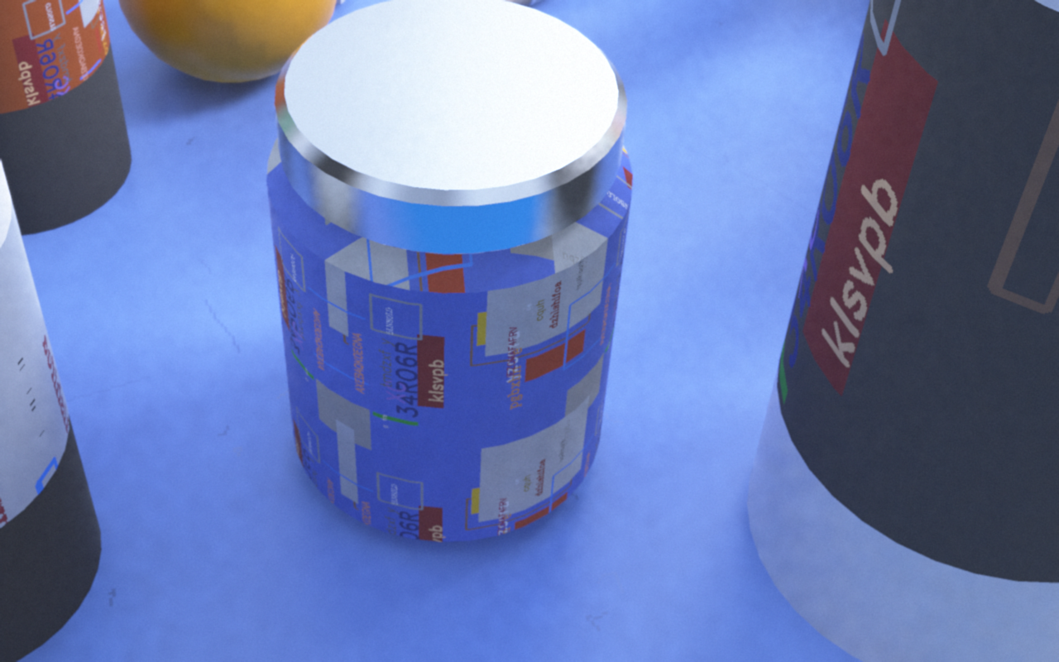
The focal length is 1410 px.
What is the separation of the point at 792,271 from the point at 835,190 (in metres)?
0.132

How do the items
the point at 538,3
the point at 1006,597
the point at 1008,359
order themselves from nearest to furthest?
the point at 1008,359 < the point at 1006,597 < the point at 538,3

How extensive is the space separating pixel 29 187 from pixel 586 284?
0.577 ft

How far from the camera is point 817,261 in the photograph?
265 mm

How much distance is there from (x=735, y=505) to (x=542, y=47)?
4.61 inches

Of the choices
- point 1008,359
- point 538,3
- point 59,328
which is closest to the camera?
point 1008,359

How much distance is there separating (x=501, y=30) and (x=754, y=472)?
11.6cm

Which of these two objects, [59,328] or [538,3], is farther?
[538,3]

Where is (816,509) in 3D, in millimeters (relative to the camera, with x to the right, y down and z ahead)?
(58, 36, 284)

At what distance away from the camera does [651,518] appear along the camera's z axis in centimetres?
32.1

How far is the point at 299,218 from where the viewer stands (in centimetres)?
26.3

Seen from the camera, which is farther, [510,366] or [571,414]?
[571,414]

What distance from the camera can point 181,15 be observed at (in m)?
0.394

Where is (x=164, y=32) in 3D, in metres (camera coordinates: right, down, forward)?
(-0.104, -0.085, 0.400)

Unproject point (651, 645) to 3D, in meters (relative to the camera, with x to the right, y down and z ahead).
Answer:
(0.026, 0.067, 0.298)

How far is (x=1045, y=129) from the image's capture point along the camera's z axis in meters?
0.202

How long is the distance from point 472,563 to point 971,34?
6.35 inches

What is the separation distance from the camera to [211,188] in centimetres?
39.6

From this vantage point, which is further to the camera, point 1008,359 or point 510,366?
point 510,366

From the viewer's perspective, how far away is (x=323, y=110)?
25.8 centimetres

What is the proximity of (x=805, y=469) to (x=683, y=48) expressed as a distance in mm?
212

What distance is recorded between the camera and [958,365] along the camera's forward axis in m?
0.236

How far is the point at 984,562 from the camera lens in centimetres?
26.3
